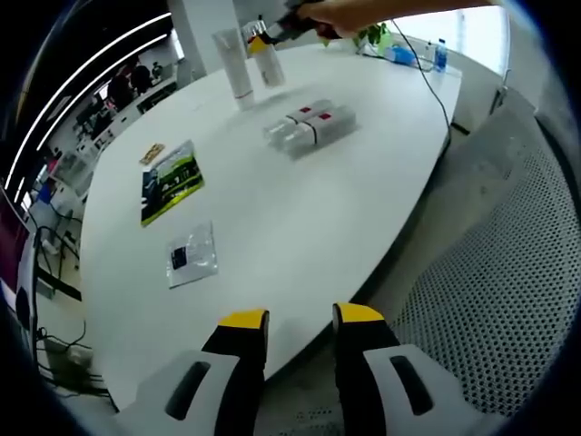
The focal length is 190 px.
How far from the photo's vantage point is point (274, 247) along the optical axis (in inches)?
6.82

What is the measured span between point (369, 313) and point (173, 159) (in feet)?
1.172

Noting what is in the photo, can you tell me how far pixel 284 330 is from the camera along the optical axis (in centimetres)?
13.3

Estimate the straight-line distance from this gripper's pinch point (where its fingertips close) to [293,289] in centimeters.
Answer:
2.8

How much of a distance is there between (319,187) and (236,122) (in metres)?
0.233

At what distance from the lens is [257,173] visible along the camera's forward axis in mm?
229

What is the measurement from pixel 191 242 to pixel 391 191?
0.226 meters

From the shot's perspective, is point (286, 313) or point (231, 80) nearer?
point (286, 313)

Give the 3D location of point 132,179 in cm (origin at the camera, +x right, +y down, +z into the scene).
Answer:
(-34.4, -8.2, 29.6)

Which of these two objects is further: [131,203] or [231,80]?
[231,80]

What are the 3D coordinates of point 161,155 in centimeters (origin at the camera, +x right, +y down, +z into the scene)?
(-27.4, -12.9, 31.4)

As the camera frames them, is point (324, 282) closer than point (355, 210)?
Yes

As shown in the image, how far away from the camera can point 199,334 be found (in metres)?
0.135

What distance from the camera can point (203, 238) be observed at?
7.44 inches

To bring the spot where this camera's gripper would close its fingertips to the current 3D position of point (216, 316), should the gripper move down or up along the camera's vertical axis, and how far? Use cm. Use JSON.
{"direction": "down", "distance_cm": 3.6}

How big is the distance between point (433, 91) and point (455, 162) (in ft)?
1.219

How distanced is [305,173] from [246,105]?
0.800 ft

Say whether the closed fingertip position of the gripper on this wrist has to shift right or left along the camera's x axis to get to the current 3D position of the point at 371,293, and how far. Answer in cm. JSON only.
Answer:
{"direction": "right", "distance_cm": 6.8}

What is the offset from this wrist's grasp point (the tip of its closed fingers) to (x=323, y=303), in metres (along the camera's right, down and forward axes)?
(0.026, 0.017, 0.017)

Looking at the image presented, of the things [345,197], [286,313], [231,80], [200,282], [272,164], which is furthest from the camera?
[231,80]

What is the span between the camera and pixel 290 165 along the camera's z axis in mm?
229

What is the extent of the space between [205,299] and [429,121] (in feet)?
1.452

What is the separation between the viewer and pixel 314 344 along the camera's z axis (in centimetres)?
12.8

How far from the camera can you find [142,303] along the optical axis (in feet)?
0.502

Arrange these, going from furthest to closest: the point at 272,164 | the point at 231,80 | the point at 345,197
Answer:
1. the point at 231,80
2. the point at 272,164
3. the point at 345,197

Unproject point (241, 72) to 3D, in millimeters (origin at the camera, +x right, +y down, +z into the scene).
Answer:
(-99, -278, 280)

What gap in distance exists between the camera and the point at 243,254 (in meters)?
0.173
